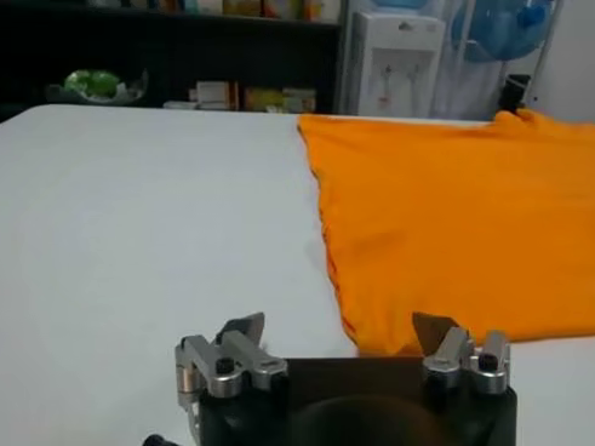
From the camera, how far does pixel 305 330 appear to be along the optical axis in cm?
25.3

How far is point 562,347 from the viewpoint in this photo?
241mm

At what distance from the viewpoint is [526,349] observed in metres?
0.24

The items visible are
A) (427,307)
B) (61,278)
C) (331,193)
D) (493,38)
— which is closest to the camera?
(427,307)

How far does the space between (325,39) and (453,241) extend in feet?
5.29

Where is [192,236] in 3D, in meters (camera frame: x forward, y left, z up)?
(0.338, 0.087, -0.012)

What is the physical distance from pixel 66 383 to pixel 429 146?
0.46m

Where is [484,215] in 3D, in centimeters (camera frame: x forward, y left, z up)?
(37.4, -18.0, 0.7)

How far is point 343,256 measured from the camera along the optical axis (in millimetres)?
305

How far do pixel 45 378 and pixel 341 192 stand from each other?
0.28 metres

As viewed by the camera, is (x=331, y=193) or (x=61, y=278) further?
(x=331, y=193)

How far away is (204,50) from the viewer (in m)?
1.75

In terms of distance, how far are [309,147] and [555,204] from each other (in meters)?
0.28

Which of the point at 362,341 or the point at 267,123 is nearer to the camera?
the point at 362,341

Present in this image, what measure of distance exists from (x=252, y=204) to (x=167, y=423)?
0.731 ft

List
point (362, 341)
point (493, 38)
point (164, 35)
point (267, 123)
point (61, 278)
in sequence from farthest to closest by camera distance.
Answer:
1. point (164, 35)
2. point (493, 38)
3. point (267, 123)
4. point (61, 278)
5. point (362, 341)

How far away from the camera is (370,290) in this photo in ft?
0.90

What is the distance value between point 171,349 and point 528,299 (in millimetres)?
241

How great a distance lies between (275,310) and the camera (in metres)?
0.27

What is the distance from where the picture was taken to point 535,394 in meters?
0.21

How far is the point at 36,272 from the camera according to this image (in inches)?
11.69

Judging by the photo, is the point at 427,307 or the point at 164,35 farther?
the point at 164,35

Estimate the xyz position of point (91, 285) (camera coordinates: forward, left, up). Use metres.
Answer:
(0.285, 0.143, -0.044)
